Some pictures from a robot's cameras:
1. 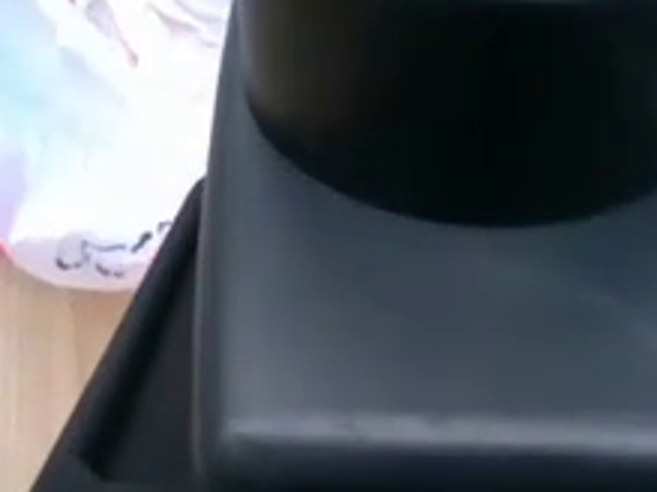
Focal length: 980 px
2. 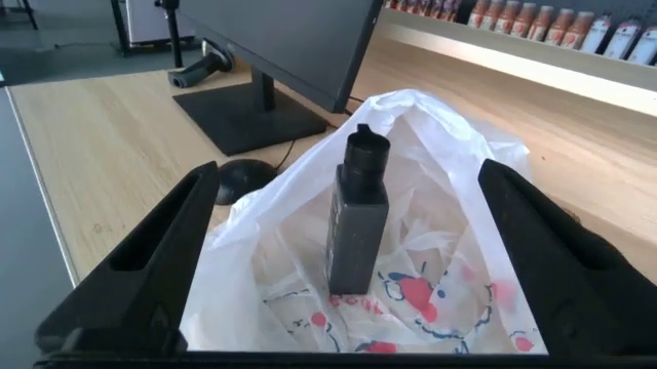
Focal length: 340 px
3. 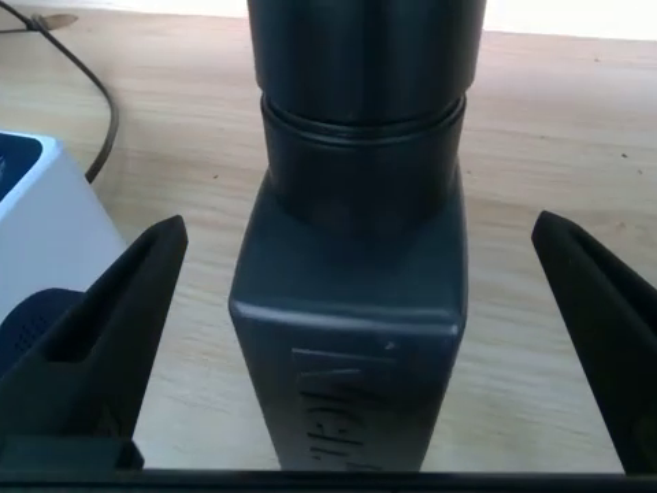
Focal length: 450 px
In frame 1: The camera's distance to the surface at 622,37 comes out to 6.0cm.
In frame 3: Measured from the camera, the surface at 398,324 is 6.3cm away.
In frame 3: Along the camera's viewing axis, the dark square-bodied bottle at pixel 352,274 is 6.6cm out.
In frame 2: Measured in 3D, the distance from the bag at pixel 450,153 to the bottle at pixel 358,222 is 11.8cm.
